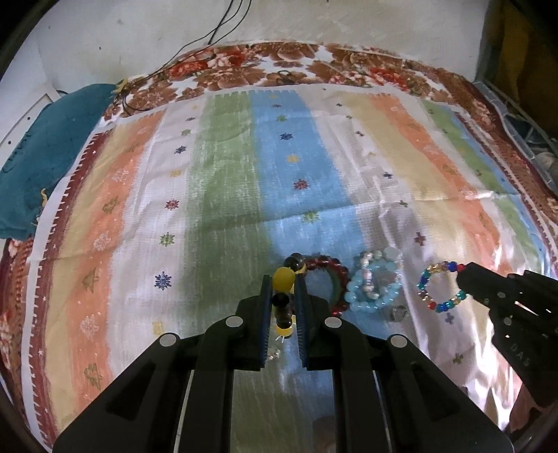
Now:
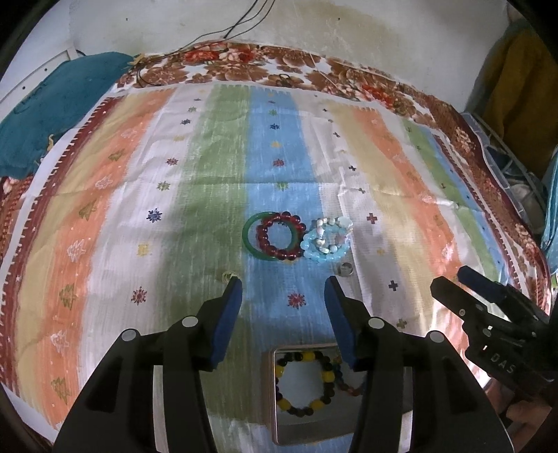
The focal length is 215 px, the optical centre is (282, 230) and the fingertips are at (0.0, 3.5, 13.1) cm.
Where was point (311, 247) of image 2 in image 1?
[358, 297]
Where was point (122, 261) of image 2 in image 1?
[139, 342]
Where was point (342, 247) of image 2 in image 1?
[393, 286]
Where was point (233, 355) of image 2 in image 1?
[282, 432]
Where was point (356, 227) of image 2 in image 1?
[405, 255]
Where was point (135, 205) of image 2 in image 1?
[138, 270]
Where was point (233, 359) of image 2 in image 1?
[282, 436]
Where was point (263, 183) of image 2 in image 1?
[287, 217]
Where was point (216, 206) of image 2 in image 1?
[233, 258]
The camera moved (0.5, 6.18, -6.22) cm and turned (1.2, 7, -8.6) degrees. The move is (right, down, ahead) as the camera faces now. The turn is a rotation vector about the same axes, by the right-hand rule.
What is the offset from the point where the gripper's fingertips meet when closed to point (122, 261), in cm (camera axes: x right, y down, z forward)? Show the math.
Same point in image 1: (139, 342)
Lens distortion: too large to triangulate
Depth by eye ≈ 21.5 cm
Right of the camera ≈ -20.2 cm
Down from the camera ≈ 4.0 cm
Offset = (right, down, depth) - fingertips = (-20.2, 4.0, 21.5) - (0.0, 3.5, 13.1) = (-20.2, 0.5, 8.4) cm
Between the fingers? no
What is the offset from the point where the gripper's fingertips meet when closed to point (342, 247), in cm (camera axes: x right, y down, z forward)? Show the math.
Same point in image 1: (393, 286)
Lens distortion: too large to triangulate
Depth by eye ≈ 29.1 cm
Right of the camera ≈ 8.4 cm
Down from the camera ≈ 2.4 cm
Offset = (right, down, depth) - fingertips = (8.4, 2.4, 29.1) - (0.0, 3.5, 13.1) = (8.4, -1.1, 16.0) cm
Between the fingers? no
